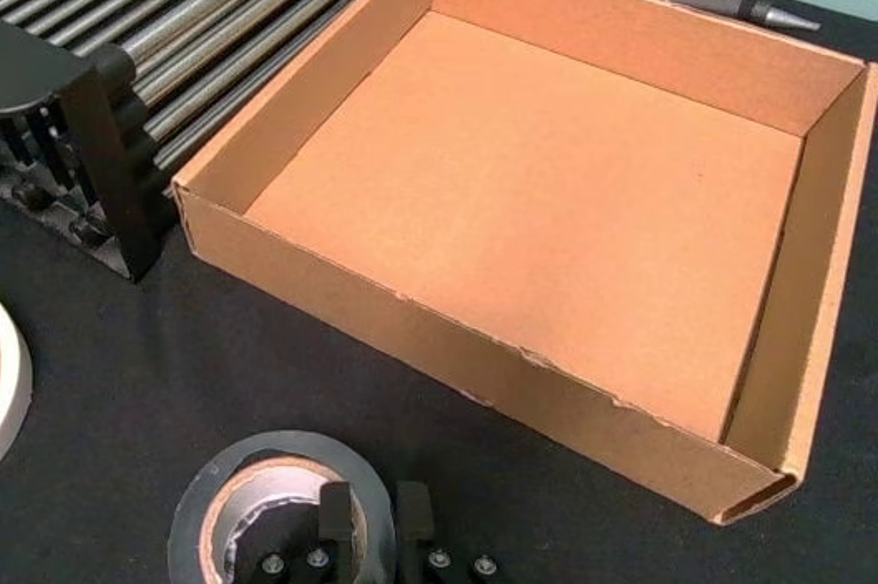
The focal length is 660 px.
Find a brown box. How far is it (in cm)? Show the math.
Position in the image: (448, 342)
Edge pixels: (233, 119), (839, 308)
Apparent span = sqrt((839 - 233)^2 + (308 - 119)^2) = 635 px
Actual span: about 20.2 cm
Distance from the camera = focal length * actual span / apparent span = 660 * 20.2 / 635 = 21.0 cm
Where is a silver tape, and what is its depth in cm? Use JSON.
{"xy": [206, 518], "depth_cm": 17.8}
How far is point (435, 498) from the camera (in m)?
0.197
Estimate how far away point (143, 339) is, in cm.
22.8
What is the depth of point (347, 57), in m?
0.286
